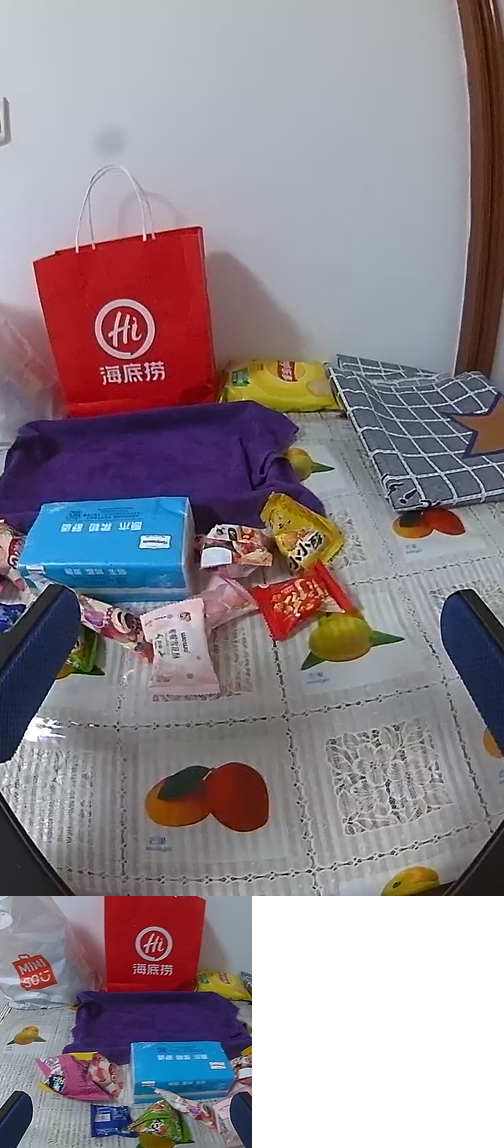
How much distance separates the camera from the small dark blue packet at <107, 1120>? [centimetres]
About 31.0 cm.
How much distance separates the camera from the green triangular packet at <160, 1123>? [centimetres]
The depth is 28.5 cm.
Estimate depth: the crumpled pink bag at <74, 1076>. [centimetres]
32.7 cm, roughly.
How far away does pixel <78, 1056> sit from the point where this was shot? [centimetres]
Maybe 37.4 cm.
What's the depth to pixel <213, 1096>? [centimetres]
Approximately 34.9 cm.
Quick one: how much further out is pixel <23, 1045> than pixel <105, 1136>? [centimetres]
Roughly 16.3 cm farther from the camera.
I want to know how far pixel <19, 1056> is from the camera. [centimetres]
Roughly 43.4 cm.
